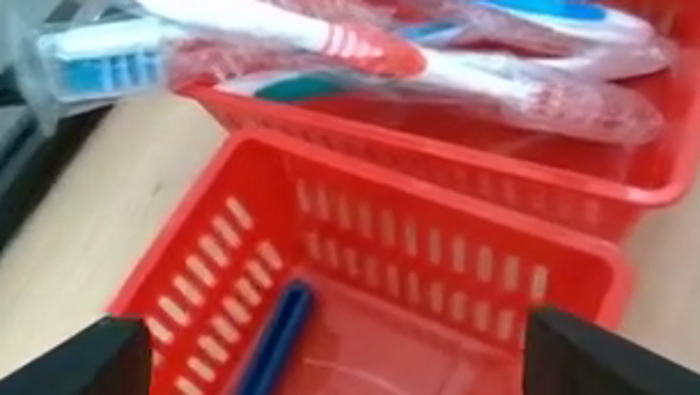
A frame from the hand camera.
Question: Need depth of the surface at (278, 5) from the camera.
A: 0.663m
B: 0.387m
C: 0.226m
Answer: C: 0.226m

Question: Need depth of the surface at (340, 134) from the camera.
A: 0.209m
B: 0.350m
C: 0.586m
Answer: A: 0.209m

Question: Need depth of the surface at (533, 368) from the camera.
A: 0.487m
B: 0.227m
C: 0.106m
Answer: C: 0.106m

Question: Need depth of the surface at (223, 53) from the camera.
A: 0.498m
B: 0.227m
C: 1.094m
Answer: B: 0.227m

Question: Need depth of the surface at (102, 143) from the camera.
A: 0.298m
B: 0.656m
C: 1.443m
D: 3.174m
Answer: A: 0.298m

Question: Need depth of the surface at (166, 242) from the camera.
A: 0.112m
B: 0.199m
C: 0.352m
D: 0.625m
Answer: B: 0.199m

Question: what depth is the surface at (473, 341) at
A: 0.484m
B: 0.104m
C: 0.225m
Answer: C: 0.225m

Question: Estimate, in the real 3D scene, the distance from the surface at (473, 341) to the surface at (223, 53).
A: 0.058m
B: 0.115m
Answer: B: 0.115m

